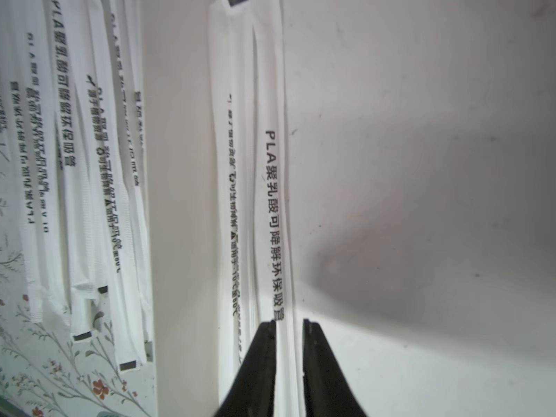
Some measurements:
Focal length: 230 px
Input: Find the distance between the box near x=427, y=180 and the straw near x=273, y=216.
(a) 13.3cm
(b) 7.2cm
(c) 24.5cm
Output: b
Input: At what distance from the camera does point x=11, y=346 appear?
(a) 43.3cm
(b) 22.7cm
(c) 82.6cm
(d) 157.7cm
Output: b
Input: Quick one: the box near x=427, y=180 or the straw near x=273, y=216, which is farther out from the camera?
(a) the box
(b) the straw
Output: b
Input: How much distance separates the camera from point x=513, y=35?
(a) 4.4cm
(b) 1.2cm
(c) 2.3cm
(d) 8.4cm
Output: d
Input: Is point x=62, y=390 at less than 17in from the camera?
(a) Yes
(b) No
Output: a
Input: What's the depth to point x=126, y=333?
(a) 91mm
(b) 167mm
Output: b
